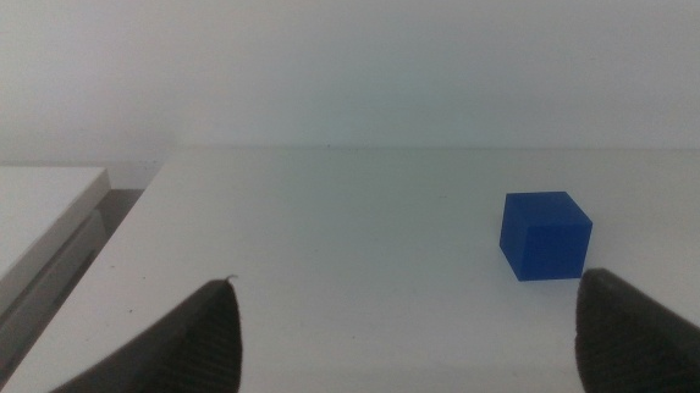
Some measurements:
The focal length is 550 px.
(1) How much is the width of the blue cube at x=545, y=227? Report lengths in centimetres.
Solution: roughly 6.8cm
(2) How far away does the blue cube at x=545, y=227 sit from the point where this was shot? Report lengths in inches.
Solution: roughly 16.0in
